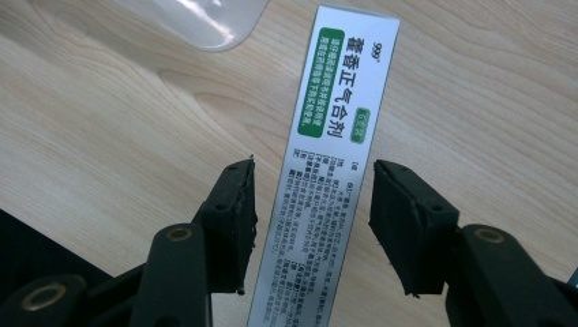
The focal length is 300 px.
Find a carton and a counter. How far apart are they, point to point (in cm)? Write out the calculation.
Carton: at (327, 177), depth ≈ 8.2 cm
Counter: at (102, 136), depth ≈ 19.4 cm
Difference in the image plane ≈ 13.5 cm
Depth difference = 19.4 − 8.2 = 11.2 cm
Straight-line distance = √(difference in the image plane² + depth difference²) = √(13.5² + 11.2²) = 17.5 cm
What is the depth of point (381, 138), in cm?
19.1
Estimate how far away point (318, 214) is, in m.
0.084
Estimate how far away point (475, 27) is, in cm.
18.6
